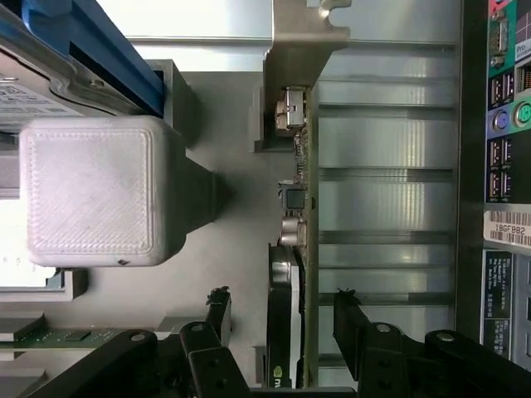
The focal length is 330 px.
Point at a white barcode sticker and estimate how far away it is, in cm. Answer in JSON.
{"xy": [506, 227], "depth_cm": 17.3}
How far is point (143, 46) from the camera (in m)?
0.203
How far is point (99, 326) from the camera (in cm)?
19.9
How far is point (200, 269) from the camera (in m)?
0.201
